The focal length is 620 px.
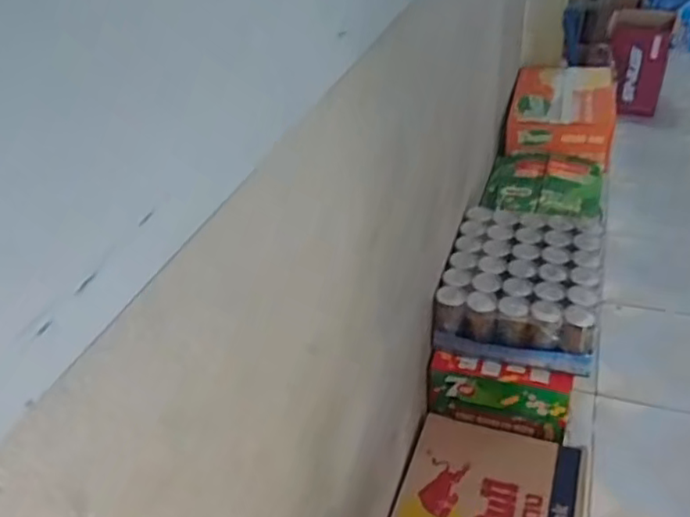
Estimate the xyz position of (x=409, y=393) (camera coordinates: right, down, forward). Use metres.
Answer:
(0.112, 0.233, 1.074)

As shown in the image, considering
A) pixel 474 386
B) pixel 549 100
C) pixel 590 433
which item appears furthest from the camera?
pixel 549 100

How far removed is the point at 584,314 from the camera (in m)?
1.010

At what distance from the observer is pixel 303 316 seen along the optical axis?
3.521 ft

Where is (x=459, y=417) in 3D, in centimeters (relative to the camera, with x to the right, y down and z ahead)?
(20.5, 28.3, 110.9)

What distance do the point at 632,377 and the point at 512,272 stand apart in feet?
2.774

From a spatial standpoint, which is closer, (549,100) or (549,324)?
(549,324)

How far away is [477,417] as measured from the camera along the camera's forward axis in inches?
43.19

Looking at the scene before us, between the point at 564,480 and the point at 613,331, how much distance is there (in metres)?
0.989

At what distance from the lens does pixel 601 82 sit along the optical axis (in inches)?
71.65

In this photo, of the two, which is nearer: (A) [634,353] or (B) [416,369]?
(B) [416,369]

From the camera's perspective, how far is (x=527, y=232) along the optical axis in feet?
3.835

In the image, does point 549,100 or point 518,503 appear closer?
point 518,503

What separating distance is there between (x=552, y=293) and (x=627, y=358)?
933mm

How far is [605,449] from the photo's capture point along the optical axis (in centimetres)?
156.5

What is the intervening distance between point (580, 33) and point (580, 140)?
2.895ft

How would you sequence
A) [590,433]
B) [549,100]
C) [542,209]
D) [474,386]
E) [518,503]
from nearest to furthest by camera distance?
[518,503], [474,386], [542,209], [590,433], [549,100]

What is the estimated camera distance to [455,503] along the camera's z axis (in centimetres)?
95.6

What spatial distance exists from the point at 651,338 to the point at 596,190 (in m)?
0.634

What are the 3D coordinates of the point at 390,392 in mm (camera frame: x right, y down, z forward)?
(79, 232, 1079)

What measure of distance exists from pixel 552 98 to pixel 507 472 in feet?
3.936

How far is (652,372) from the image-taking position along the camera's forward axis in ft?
5.887

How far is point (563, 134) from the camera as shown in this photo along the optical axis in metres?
1.550
